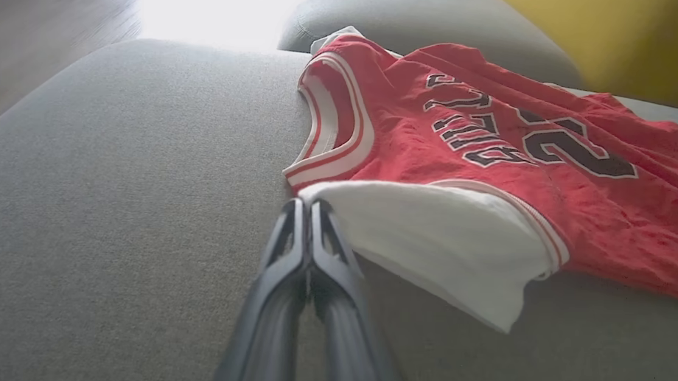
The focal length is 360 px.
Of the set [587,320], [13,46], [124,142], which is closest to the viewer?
[587,320]

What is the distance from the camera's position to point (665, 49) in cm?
61.2

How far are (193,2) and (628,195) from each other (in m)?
1.820

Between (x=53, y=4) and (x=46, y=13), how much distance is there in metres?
0.102

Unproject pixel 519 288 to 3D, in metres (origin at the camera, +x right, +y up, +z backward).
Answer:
(0.080, -0.043, -0.167)

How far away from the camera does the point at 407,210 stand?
0.129 metres

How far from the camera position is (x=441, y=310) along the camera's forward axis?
20.5cm

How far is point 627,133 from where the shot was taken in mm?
353

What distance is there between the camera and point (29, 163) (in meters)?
0.231

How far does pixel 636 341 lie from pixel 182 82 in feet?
1.285

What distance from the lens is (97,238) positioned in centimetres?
19.6

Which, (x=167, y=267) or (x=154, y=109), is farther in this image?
(x=154, y=109)

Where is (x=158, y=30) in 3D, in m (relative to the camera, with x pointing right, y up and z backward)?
(-0.696, 0.621, -1.308)

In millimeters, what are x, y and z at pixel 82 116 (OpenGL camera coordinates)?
(-214, 62, -278)

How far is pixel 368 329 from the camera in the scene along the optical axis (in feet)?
0.220

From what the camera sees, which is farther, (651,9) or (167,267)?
(651,9)

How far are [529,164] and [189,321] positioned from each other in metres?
0.235

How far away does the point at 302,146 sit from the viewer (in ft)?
0.926

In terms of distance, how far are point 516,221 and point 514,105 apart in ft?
0.760

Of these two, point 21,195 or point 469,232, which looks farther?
point 21,195

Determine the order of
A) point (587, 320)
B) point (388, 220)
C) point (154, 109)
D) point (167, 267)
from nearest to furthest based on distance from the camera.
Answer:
point (388, 220) → point (167, 267) → point (587, 320) → point (154, 109)

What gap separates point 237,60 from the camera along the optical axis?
393mm

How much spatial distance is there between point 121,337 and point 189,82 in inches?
9.78
